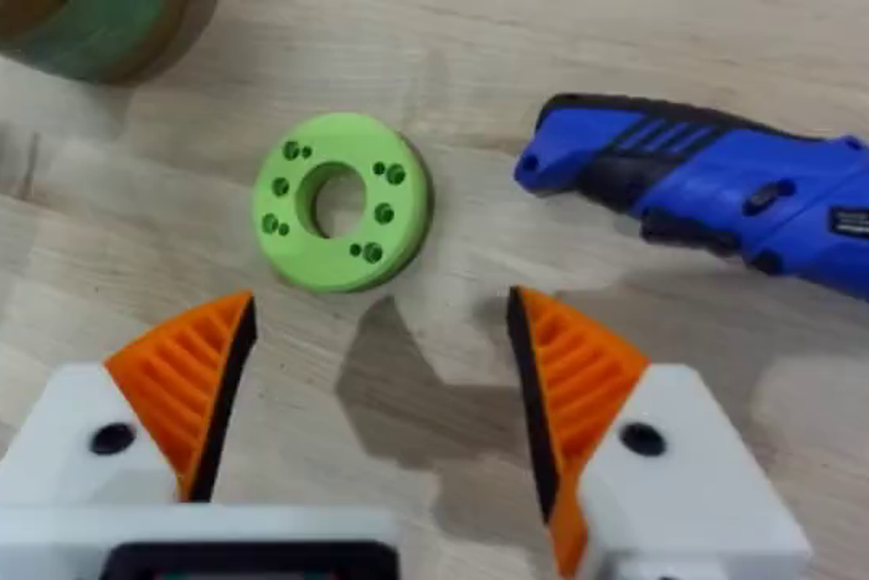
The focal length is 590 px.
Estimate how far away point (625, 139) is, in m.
0.229
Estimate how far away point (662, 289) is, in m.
0.253
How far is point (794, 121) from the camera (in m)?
0.242
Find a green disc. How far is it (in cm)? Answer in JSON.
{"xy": [341, 200], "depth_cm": 30.4}
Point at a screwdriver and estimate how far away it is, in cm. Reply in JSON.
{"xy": [712, 169], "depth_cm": 21.5}
